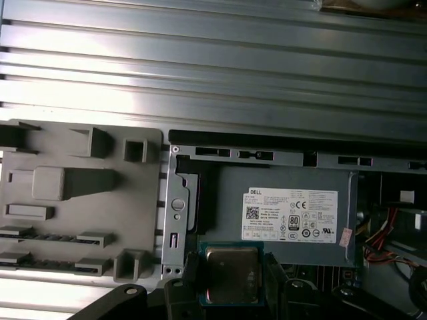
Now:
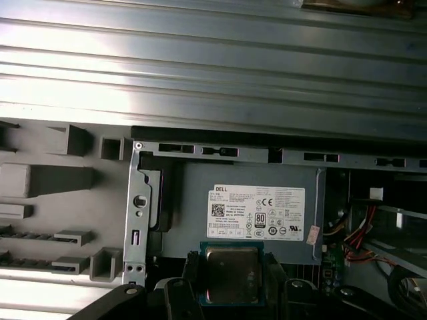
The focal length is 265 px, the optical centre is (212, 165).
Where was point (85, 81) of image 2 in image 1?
[105, 84]
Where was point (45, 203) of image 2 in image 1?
[66, 204]
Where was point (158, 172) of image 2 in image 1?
[195, 175]
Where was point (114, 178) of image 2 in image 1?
[135, 180]
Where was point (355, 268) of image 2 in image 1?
[375, 269]
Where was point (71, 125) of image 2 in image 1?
[94, 128]
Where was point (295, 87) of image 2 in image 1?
[314, 89]
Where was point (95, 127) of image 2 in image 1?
[116, 129]
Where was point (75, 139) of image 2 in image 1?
[98, 142]
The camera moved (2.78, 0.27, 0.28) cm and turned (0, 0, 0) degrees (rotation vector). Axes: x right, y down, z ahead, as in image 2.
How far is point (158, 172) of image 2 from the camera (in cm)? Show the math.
Match in image 1: (195, 175)
Lens distortion: small
Corrected for the turn = (195, 175) rotated by (0, 0, 0) degrees = (195, 175)
Parallax in x = 195 - 158 = 37 px
Pixels from centre = 195 - 212 = -17 px
Depth = (focal length × move right - pixels from centre × move ahead) / parallax = (265 × 2.78 - (-17) × 0.28) / 37 = (736.7 - (-4.76)) / 37 = 741.46 / 37 = 20.0 cm
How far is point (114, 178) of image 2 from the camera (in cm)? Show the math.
Match in image 1: (135, 180)
Lens distortion: small
Corrected for the turn = (135, 180) rotated by (0, 0, 0) degrees = (135, 180)
Parallax in x = 135 - 114 = 21 px
Pixels from centre = 135 - 212 = -77 px
Depth = (focal length × move right - pixels from centre × move ahead) / parallax = (265 × 2.78 - (-77) × 0.28) / 21 = (736.7 - (-21.56)) / 21 = 758.26 / 21 = 36.1 cm
